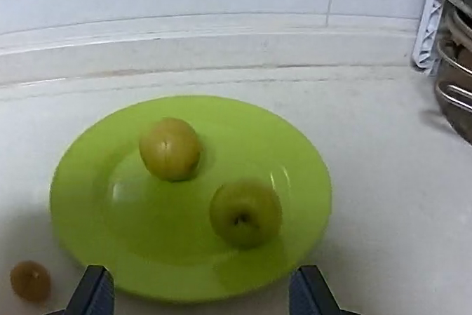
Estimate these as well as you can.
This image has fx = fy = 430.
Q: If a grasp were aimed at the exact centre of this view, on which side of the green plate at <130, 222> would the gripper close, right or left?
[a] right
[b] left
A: a
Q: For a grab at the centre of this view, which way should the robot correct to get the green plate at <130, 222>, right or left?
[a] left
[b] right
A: a
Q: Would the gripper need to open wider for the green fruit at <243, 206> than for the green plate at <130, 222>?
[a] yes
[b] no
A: b
